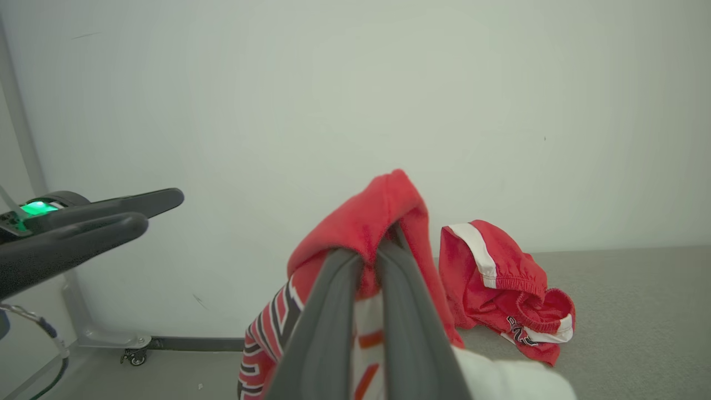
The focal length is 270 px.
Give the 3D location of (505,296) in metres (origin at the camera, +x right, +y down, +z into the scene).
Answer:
(0.197, 0.128, 0.356)

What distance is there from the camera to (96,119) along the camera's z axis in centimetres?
58.4

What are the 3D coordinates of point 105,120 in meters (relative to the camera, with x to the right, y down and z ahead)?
(-0.549, -0.173, 0.584)

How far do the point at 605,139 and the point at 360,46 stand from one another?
0.558m

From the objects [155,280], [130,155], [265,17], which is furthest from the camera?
[155,280]

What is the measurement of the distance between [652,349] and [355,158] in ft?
1.769

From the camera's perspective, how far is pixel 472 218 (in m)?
0.634

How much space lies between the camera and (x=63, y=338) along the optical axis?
66.1cm

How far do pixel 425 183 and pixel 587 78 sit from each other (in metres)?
0.389

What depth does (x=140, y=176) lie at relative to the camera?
623mm

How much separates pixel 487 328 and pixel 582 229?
1.468ft

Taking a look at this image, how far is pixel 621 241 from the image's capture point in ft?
2.082

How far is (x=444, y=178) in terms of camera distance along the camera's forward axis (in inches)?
23.96

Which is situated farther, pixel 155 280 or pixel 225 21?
pixel 155 280

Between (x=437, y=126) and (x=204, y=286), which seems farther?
(x=204, y=286)

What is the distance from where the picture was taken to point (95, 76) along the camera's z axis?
0.555 meters

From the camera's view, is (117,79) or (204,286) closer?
(117,79)

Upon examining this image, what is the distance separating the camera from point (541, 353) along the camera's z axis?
321 mm

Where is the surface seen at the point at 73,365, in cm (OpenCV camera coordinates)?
(-75.0, 44.5, 68.4)

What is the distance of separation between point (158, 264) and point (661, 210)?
1235 millimetres

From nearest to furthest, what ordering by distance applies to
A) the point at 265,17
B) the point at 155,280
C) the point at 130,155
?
the point at 265,17 → the point at 130,155 → the point at 155,280

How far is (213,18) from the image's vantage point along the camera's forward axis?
0.521 metres

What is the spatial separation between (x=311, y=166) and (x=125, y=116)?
42.1 cm
